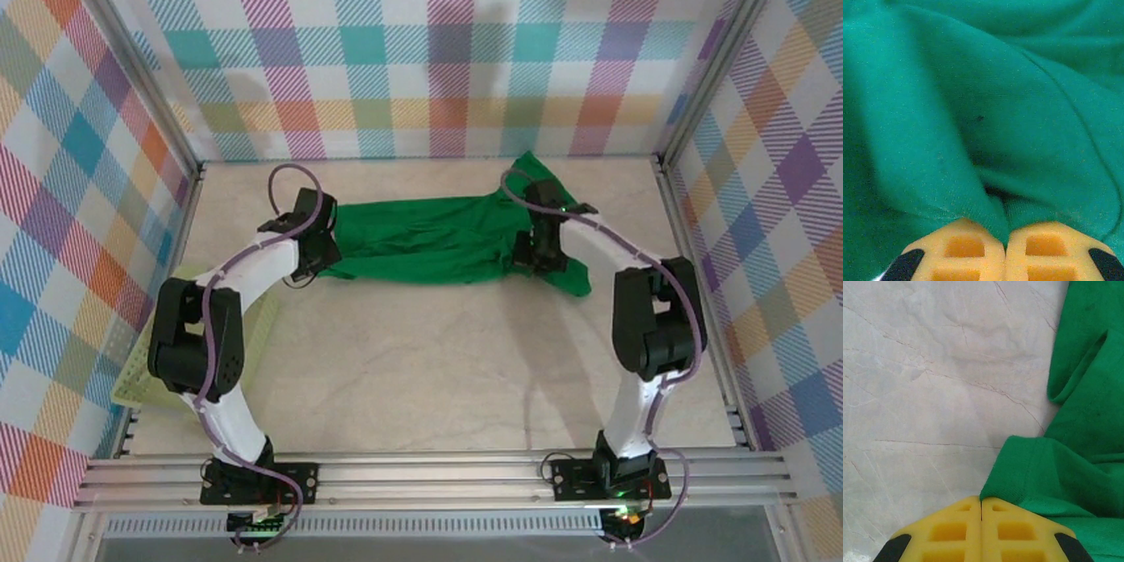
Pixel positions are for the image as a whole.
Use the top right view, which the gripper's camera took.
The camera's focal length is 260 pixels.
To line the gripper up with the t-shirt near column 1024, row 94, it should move 0.008 m to the right and 0.035 m up.
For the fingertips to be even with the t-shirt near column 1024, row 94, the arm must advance 0.034 m.
